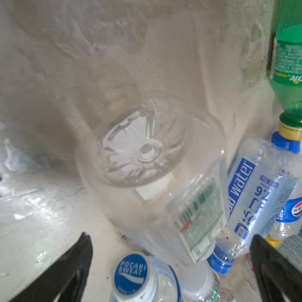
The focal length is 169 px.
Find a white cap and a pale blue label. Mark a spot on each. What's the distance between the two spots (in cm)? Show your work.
White cap: at (133, 273), depth ≈ 12.3 cm
Pale blue label: at (252, 199), depth ≈ 17.0 cm
Difference across the image ≈ 11.5 cm
Depth difference = 17.0 − 12.3 = 4.7 cm
Total distance = √(difference across the image² + depth difference²) = √(11.5² + 4.7²) = 12.4 cm
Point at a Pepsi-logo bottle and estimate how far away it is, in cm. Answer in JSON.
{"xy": [294, 208], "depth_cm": 22.1}
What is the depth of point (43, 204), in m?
0.102
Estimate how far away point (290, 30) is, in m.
0.123
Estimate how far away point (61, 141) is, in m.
0.094
